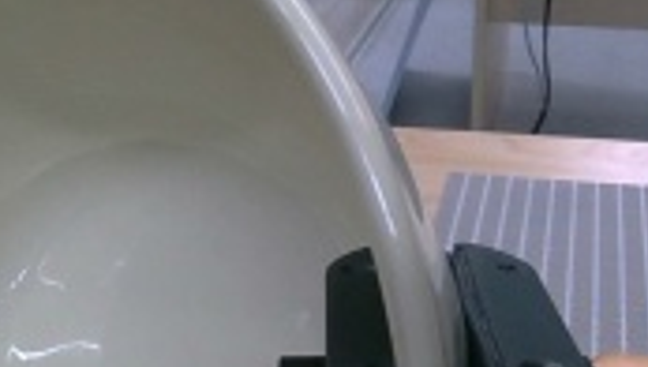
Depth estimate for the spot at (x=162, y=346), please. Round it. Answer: ~0.16 m
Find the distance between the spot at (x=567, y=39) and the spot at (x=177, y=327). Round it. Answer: ~2.44 m
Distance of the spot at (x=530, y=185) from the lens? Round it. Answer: ~0.48 m
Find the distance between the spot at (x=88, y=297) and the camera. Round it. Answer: ~0.17 m
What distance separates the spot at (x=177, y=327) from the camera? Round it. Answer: ~0.16 m
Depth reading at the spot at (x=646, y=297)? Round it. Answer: ~0.38 m
